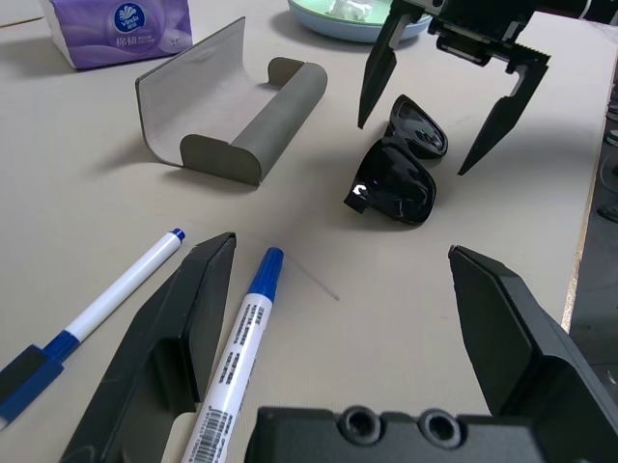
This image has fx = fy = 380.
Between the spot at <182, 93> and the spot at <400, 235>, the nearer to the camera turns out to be the spot at <400, 235>.
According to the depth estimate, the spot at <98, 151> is 27.7 centimeters from the camera.
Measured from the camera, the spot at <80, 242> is 21.8 centimeters away.
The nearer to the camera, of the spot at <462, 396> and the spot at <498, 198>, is the spot at <462, 396>.
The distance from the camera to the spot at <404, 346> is 18.7 centimeters.
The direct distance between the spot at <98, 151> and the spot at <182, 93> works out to 7.5 centimeters.
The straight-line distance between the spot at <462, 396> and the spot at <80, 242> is 21.8 centimeters.
